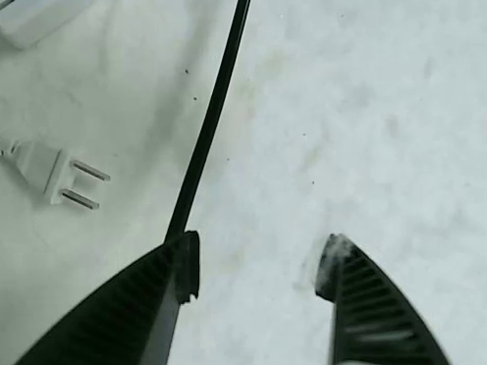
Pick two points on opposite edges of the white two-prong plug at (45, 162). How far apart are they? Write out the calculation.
Actual size ≈ 1.8 cm
Endpoints: (31, 186), (54, 148)
Size in the image = √((54 − 31)² + (186 − 148)²) = 44 px
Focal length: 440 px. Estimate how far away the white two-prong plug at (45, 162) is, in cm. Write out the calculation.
Depth = focal length × actual size ÷ size in the image = 440 × 1.8 ÷ 44 = 18.0 cm
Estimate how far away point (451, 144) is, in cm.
19.0
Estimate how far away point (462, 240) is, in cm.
19.0
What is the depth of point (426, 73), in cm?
19.0
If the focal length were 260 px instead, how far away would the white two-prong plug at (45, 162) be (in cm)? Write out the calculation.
Depth = focal length × actual size ÷ size in the image = 260 × 1.8 ÷ 44 = 10.6 cm
